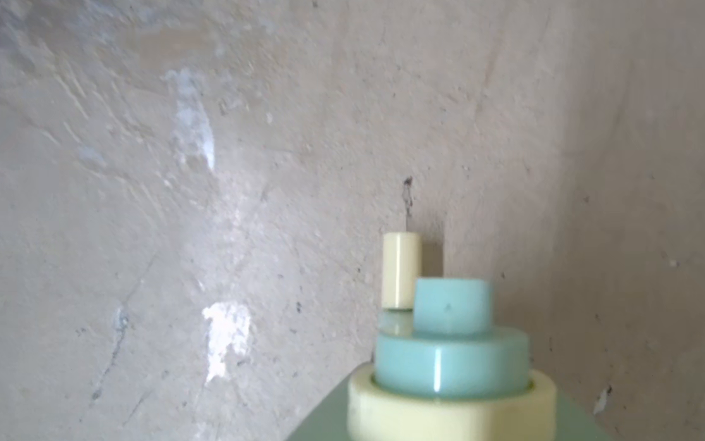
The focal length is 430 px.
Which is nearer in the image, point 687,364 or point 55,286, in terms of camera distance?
point 687,364

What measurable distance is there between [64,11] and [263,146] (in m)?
0.066

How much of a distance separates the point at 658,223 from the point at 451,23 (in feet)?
0.293

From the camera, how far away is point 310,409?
131 mm

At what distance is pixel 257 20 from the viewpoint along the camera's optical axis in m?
0.143

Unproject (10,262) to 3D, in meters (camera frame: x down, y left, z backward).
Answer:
(0.013, 0.095, -0.145)

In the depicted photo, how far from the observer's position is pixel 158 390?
0.137 meters

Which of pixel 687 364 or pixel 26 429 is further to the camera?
pixel 26 429

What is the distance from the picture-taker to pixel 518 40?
13.3 centimetres

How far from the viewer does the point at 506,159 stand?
0.427ft

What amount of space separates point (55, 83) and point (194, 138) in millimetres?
41

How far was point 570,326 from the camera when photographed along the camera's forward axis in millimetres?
123

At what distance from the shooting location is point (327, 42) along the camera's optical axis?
0.140 metres

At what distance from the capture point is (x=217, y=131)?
14.1 centimetres

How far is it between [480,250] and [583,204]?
0.037 metres

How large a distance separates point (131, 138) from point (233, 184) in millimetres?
31

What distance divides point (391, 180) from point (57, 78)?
3.92 inches

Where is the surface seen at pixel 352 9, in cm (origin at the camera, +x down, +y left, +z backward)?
(-5.9, -0.2, -14.0)

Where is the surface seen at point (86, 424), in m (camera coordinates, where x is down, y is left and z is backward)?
(0.057, 0.076, -0.139)

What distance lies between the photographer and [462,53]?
135 mm
